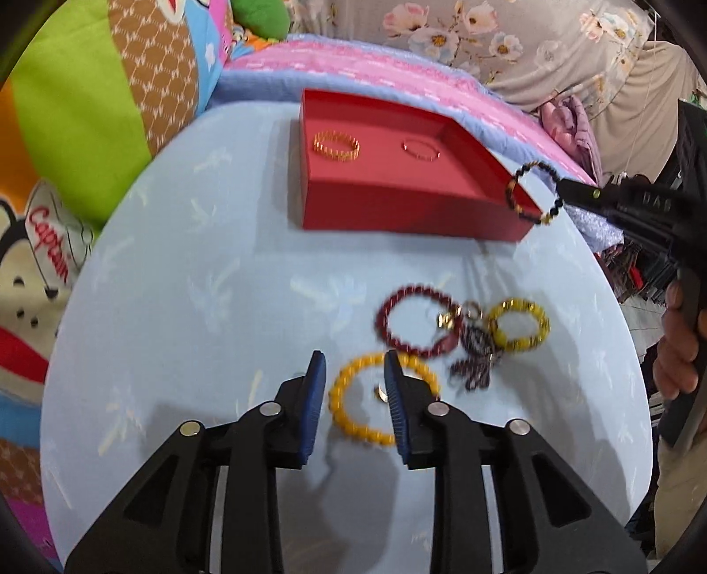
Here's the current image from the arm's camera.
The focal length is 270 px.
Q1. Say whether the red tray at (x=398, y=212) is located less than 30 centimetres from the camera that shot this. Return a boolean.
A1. True

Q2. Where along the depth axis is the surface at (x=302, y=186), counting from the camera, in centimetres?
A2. Around 21.3 centimetres

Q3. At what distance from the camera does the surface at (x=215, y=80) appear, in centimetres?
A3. Around 33.3 centimetres

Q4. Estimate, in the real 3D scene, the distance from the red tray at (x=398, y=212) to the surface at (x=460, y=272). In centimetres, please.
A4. Around 7.5 centimetres

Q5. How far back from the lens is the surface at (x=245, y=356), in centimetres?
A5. Around 14.6 centimetres

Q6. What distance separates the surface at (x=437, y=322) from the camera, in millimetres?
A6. Around 189 millimetres

